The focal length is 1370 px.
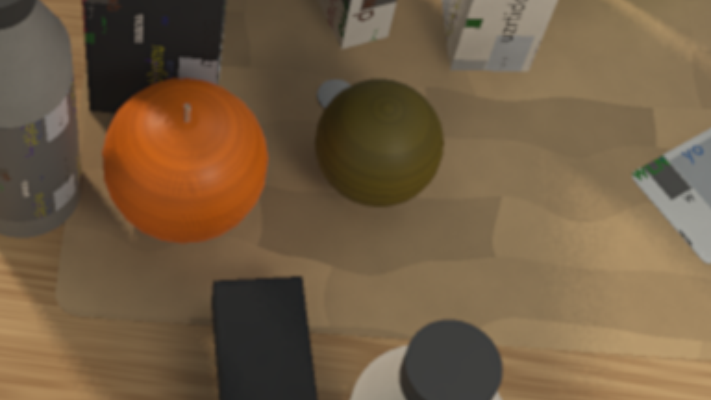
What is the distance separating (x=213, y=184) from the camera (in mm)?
557

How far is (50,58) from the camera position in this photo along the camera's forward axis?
1.655 feet

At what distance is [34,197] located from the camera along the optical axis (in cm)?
56.6

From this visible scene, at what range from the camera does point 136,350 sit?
1.893 feet
